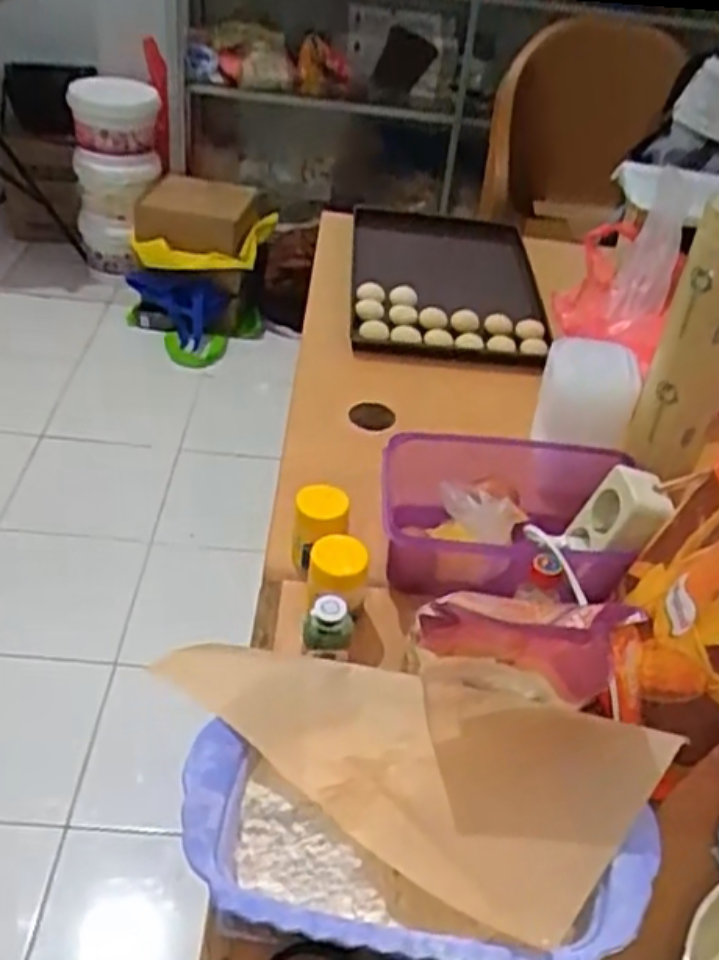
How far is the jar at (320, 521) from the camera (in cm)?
75.7
